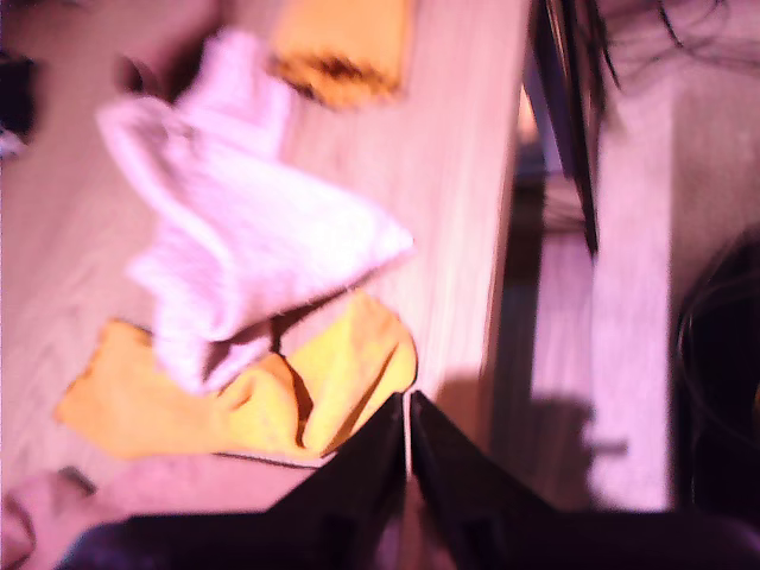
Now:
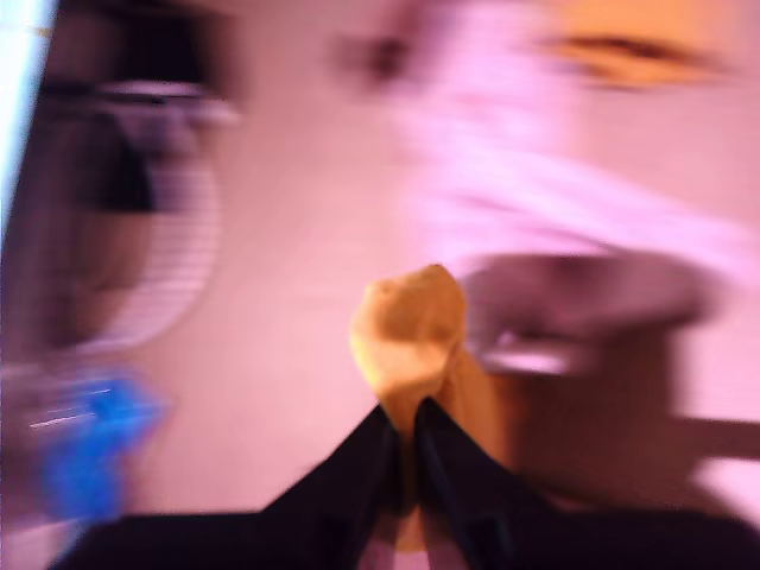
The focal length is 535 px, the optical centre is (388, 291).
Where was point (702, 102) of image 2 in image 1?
[379, 110]
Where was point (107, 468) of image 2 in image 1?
out of view
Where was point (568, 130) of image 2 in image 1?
[285, 138]
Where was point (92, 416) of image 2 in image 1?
out of view
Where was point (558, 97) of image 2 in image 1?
[279, 113]
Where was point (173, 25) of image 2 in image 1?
out of view
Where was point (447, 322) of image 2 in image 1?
moved
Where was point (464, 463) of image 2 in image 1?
on the gripper
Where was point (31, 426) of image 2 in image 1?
out of view
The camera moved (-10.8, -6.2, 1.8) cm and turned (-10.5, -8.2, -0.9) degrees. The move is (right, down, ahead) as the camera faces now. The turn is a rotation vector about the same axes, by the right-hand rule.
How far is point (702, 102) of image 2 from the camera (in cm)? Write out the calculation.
Match in image 1: (379, 110)
Lens distortion: small
With the camera's turn undone = (379, 110) rotated by (10.5, 8.2, 0.9) degrees = (463, -10)
Parallax in x = 463 - 702 = -239 px
Pixels from centre = 463 - 388 = 75 px
Depth = (focal length * move right - pixels from centre * move ahead) / parallax = (535 * (-10.8) - 75 * 1.8) / (-239) = (-5778 - 135) / (-239) = -5913 / (-239) = 24.7 cm
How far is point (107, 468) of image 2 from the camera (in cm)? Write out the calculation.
Match in image 1: out of view, so can't triangulate
Depth by eye: about 41.7 cm
